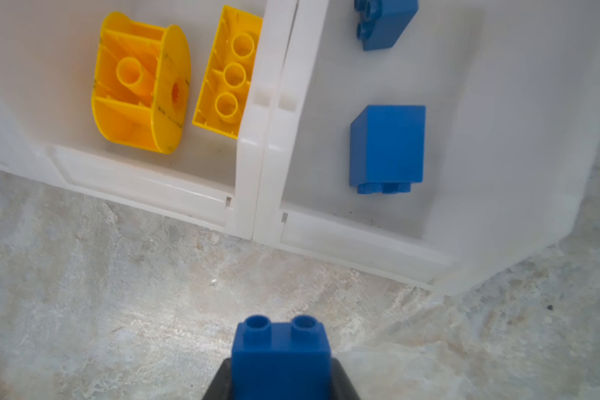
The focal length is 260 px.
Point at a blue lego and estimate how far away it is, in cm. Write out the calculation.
Location: (281, 353)
Edge pixels: (233, 384), (330, 384)
Size in the image = 330 − 233 = 97 px
Actual size ≈ 3.0 cm
Depth = focal length × actual size / size in the image = 260 × 3.0 / 97 = 8.0 cm
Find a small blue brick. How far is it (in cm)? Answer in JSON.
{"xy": [387, 16], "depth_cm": 13.8}
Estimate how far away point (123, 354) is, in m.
0.183
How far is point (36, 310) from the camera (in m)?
0.182
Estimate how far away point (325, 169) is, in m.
0.170
